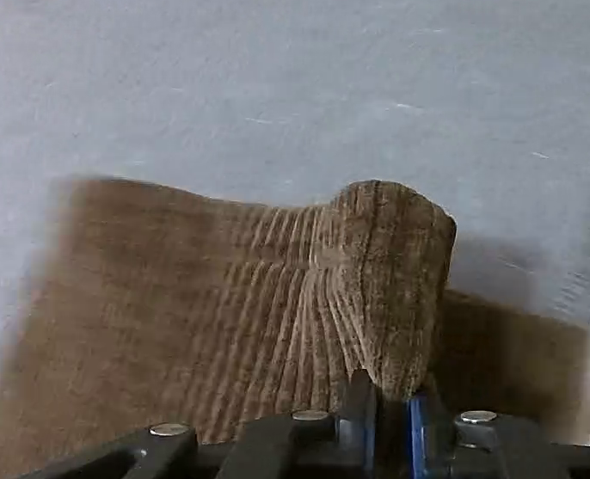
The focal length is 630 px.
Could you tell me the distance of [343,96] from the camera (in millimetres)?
362

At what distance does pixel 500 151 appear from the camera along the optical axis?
307 millimetres

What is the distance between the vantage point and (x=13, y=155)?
476 millimetres

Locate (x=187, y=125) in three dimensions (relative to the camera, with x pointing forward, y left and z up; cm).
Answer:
(39.8, 6.9, 7.1)

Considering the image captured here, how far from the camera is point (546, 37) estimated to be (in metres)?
0.33

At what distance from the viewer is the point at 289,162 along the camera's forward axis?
1.157ft

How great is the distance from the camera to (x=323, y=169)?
13.45 inches

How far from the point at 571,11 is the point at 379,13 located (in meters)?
0.12

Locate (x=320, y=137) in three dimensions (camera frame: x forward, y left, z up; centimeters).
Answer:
(35.4, -1.4, 5.7)

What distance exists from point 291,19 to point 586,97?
205 mm

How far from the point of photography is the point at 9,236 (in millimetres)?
427

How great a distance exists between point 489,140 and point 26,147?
13.85 inches

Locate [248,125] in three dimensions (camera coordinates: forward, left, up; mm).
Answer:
(379, 29, 67)

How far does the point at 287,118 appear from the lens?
370 millimetres

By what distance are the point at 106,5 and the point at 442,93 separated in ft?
1.13

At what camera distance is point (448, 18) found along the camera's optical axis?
0.36 m
